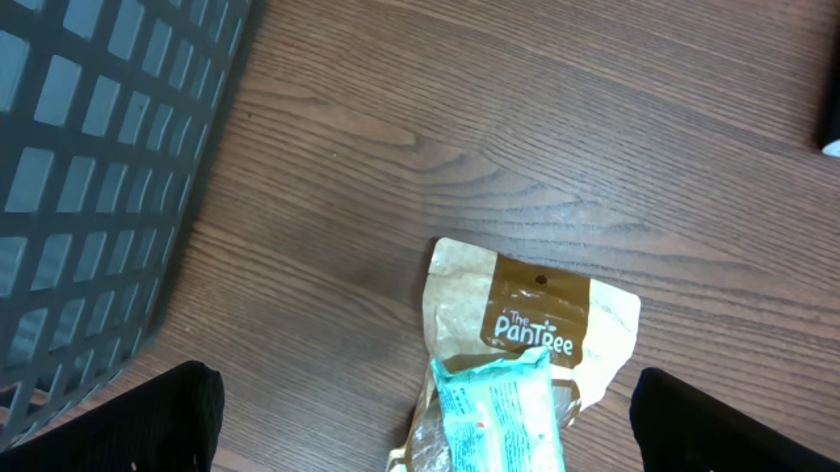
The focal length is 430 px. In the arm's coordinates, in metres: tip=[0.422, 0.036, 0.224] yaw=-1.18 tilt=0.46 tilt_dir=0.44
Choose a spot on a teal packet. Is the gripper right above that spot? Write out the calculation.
Teal packet: pixel (496, 400)
Going straight down, the gripper lands at: (427, 285)
Gap right in the image ≈ 0.044 m
Gap up in the image ≈ -0.068 m
Image right, in the arm's axes = (cos(yaw), sin(yaw)) = (cos(-1.18), sin(-1.18)) = (0.381, -0.925)
Image up, in the arm's axes = (-sin(yaw), cos(yaw)) = (0.925, 0.381)
Move = gap right * image right + gap up * image up = 0.044 * (0.381, -0.925) + (-0.068) * (0.925, 0.381) = (-0.046, -0.067) m
New position = tip + move = (0.422, 0.036) + (-0.046, -0.067) = (0.376, -0.031) m
Distance to move = sqrt((-0.046)^2 + (-0.067)^2) = 0.081 m
Lined up (within 0.02 m)? 0.081 >= 0.02, so no
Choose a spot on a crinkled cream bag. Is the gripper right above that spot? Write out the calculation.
Crinkled cream bag: pixel (505, 306)
Going straight down, the gripper lands at: (427, 285)
Gap right in the image ≈ 0.052 m
Gap up in the image ≈ -0.012 m
Image right, in the arm's axes = (cos(yaw), sin(yaw)) = (cos(-1.18), sin(-1.18)) = (0.381, -0.925)
Image up, in the arm's axes = (-sin(yaw), cos(yaw)) = (0.925, 0.381)
Move = gap right * image right + gap up * image up = 0.052 * (0.381, -0.925) + (-0.012) * (0.925, 0.381) = (0.009, -0.053) m
New position = tip + move = (0.422, 0.036) + (0.009, -0.053) = (0.431, -0.017) m
Distance to move = sqrt(0.009^2 + (-0.053)^2) = 0.054 m
Lined up (within 0.02 m)? 0.054 >= 0.02, so no
